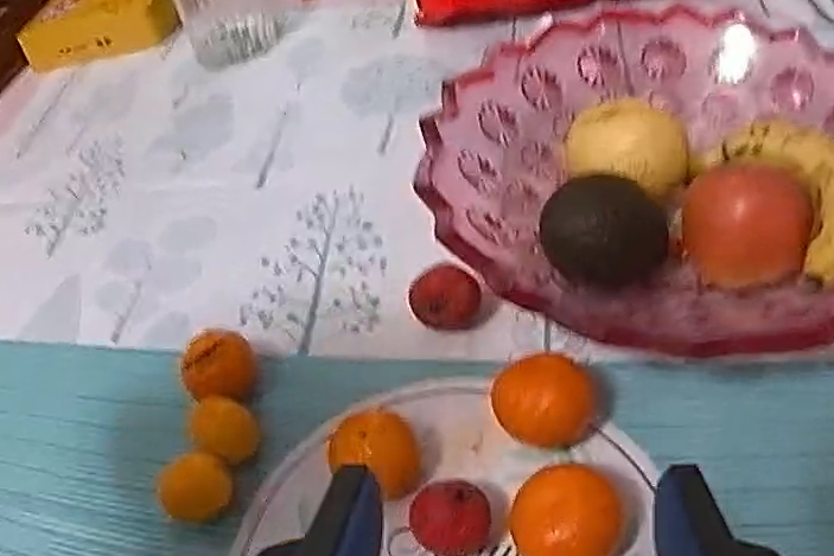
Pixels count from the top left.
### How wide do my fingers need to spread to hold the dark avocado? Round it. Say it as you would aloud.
Six centimetres.

